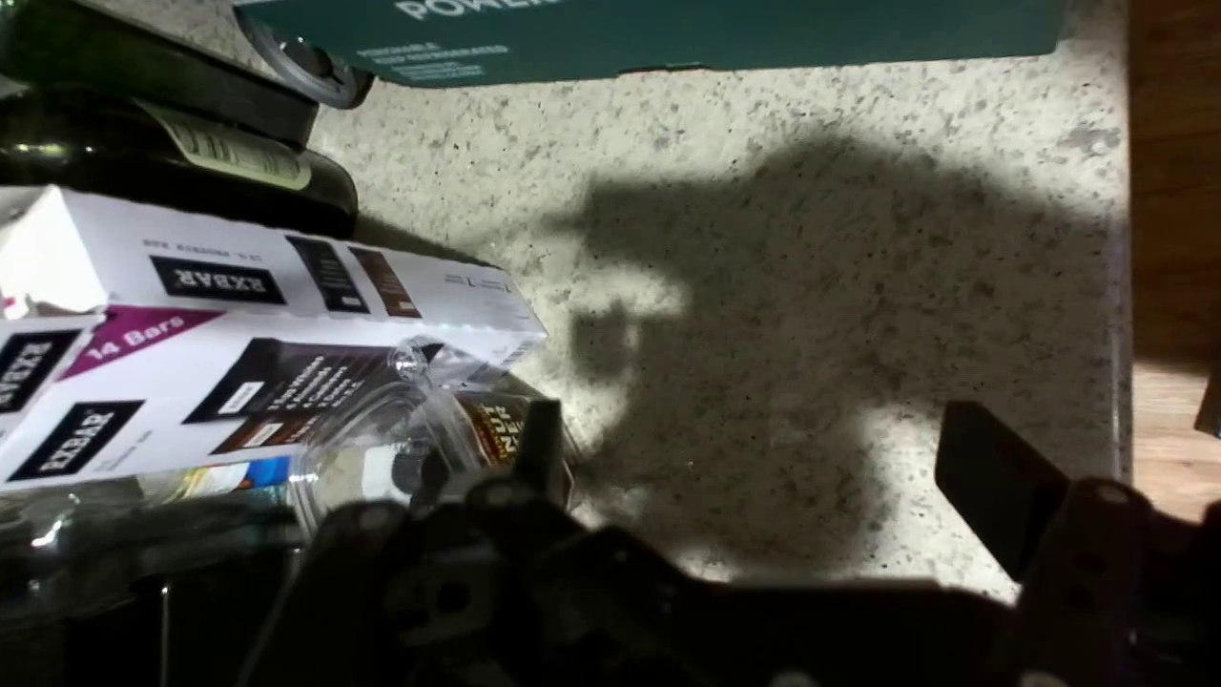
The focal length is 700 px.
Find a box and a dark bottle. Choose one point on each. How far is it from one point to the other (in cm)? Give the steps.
Box: pixel (422, 41), depth ≈ 41.3 cm
Dark bottle: pixel (95, 141), depth ≈ 38.9 cm
Difference in the image plane ≈ 18.6 cm
Depth difference = 41.3 - 38.9 = 2.4 cm
Straight-line distance = √(difference in the image plane² + depth difference²) = √(18.6² + 2.4²) = 18.8 cm
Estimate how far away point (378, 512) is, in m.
0.107
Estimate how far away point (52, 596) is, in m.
0.405
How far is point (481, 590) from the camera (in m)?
0.114
